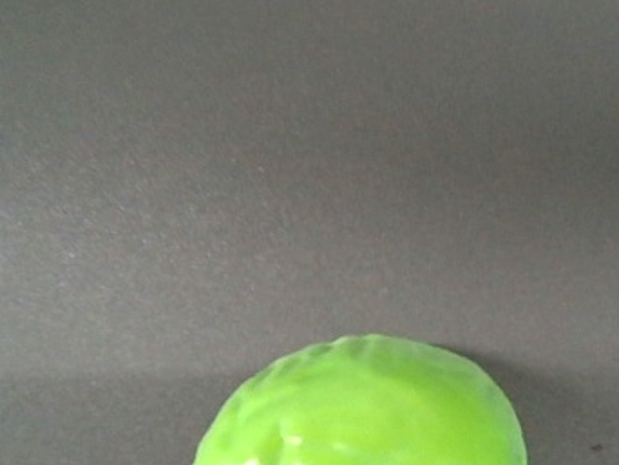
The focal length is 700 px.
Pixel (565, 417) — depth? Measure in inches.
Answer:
6.5
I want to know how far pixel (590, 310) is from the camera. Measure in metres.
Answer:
0.166
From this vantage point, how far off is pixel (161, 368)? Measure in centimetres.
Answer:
18.3
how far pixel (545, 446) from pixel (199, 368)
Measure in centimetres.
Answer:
8.9
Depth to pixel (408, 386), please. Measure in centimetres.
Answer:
12.1
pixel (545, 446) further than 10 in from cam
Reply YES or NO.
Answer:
NO
